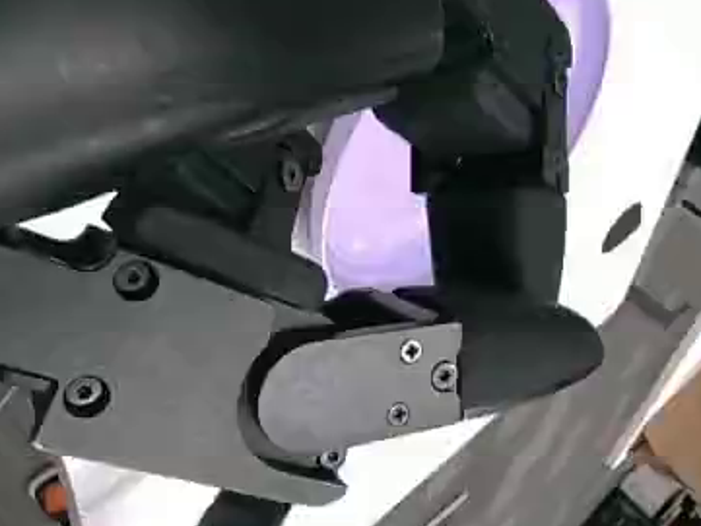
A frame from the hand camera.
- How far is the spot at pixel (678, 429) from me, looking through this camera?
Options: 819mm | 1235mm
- 1235mm
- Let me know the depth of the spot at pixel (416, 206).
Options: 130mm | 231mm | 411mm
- 411mm
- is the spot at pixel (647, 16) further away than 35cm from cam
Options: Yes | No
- Yes
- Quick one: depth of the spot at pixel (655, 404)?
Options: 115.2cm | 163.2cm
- 115.2cm
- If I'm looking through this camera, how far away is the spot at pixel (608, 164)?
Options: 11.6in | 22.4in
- 22.4in
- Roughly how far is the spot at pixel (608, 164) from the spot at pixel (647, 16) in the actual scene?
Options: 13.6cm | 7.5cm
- 13.6cm
